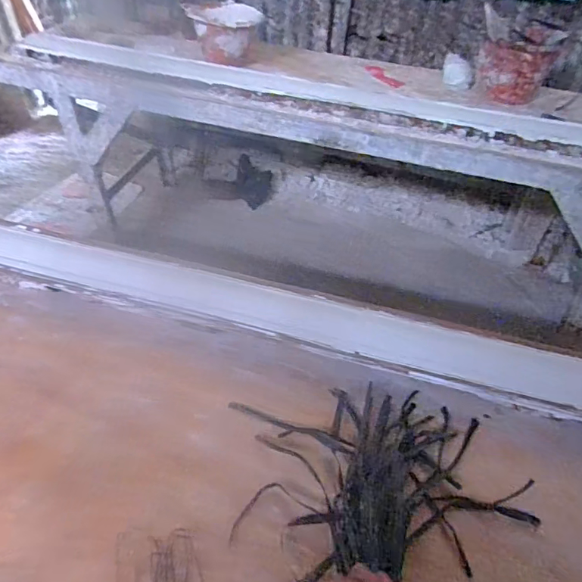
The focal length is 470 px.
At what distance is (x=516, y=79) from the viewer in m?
1.584

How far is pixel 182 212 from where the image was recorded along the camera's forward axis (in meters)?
2.761

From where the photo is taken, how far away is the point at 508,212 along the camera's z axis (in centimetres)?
242.1

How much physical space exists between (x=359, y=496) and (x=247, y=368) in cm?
30.7

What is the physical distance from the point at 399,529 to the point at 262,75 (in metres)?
1.360

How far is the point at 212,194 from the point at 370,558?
2.482 meters

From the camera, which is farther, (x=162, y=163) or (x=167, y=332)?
(x=162, y=163)

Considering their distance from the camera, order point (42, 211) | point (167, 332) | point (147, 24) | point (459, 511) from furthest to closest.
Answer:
point (42, 211) → point (147, 24) → point (167, 332) → point (459, 511)

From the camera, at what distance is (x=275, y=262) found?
291.0 cm

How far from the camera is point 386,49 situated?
2.322 m

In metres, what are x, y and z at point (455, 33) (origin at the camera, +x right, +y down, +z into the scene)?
(0.781, -1.225, 2.189)

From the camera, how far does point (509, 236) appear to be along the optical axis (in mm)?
2448

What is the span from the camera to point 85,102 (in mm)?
1689

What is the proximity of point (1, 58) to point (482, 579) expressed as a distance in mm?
2092

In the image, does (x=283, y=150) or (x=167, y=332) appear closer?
(x=167, y=332)

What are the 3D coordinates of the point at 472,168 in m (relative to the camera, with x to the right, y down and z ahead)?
(0.576, -0.389, 1.463)

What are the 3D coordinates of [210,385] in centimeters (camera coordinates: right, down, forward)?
(-14.0, 16.5, 81.6)

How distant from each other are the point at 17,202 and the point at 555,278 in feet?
8.930

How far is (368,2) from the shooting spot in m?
2.187

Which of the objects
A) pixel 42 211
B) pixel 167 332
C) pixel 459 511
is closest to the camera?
pixel 459 511

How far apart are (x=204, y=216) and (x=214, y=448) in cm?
213.8

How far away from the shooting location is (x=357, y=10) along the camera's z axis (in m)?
2.224

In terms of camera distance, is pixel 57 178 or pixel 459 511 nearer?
pixel 459 511
